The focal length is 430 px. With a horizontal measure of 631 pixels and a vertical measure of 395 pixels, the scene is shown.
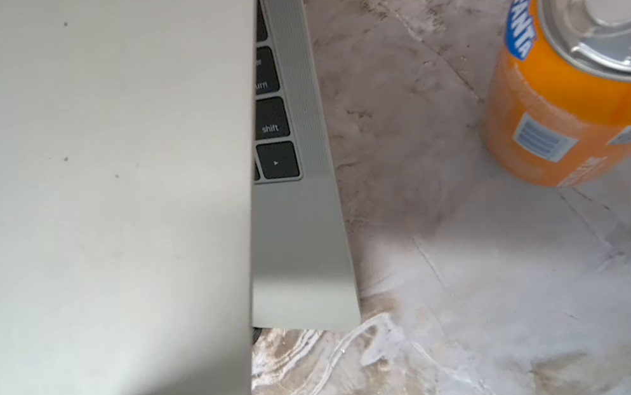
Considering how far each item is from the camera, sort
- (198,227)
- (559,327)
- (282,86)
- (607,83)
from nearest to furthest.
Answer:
1. (198,227)
2. (607,83)
3. (282,86)
4. (559,327)

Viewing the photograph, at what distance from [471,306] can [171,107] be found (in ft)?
0.62

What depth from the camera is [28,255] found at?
0.11 metres

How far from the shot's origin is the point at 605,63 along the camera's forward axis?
0.423ft

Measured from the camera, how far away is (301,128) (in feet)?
0.59

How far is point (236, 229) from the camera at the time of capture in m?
0.10

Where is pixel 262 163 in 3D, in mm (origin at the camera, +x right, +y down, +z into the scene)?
(-25, -14, 192)

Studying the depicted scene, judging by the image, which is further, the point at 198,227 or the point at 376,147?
the point at 376,147

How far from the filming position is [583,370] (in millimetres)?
217

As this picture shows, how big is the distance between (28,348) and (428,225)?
19.8 centimetres

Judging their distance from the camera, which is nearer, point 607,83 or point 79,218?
point 79,218

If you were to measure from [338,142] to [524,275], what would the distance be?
12.1 centimetres

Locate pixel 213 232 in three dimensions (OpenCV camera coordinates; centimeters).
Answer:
(-2.4, 0.8, 9.7)

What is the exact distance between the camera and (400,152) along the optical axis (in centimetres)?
25.6

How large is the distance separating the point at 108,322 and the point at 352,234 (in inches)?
6.76

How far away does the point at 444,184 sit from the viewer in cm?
24.7

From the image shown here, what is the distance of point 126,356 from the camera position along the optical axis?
97mm

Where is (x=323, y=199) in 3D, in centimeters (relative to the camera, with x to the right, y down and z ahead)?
(0.3, 0.1, 19.6)

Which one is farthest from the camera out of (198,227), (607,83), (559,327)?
(559,327)

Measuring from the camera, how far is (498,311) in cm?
23.0

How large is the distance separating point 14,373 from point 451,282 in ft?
0.66

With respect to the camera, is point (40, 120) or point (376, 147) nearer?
point (40, 120)
